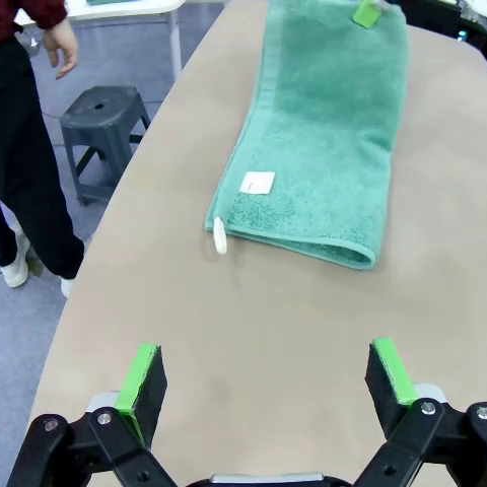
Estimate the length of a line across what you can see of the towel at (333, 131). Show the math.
Real size ~ 17.6 cm
Endpoints: (246, 118), (395, 141)
Size in pixels = sqrt((395 - 246)**2 + (141 - 118)**2) = 151 px
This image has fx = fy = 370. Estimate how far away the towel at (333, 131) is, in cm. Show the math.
Distance from the camera = focal length * real size / size in pixels = 370 * 17.6 / 151 = 43.1 cm
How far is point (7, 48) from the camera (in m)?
0.510
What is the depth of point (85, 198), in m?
1.467
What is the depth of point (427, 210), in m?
0.384
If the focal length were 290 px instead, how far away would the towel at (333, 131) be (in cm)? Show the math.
Distance from the camera = focal length * real size / size in pixels = 290 * 17.6 / 151 = 33.8 cm
